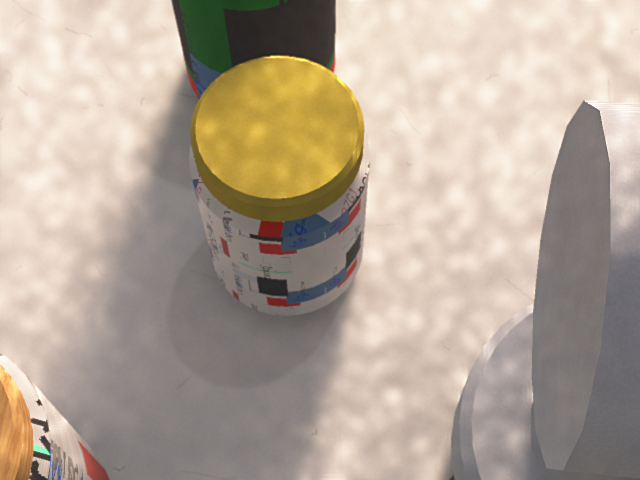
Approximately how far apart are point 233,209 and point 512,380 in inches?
4.75

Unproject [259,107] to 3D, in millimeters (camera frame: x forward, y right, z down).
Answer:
(346, -20, -45)

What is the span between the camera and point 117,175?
45.1 cm

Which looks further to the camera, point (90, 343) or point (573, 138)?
point (90, 343)

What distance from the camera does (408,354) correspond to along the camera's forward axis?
0.415 meters

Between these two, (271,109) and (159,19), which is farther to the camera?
(159,19)

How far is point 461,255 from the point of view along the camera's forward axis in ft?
1.422

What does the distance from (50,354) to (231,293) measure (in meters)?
0.077

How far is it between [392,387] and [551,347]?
155 mm

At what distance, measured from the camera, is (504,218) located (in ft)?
1.445

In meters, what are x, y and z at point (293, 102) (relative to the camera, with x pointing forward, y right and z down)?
(0.346, -0.009, -0.046)

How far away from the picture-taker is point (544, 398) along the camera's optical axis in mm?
264

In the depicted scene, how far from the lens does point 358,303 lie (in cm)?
42.5

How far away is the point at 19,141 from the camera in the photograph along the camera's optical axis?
0.458 meters

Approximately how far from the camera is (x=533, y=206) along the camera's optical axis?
0.443 meters

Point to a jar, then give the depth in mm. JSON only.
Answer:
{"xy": [281, 182], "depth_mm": 334}

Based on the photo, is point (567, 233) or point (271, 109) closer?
point (567, 233)

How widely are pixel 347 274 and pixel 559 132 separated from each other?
125 millimetres
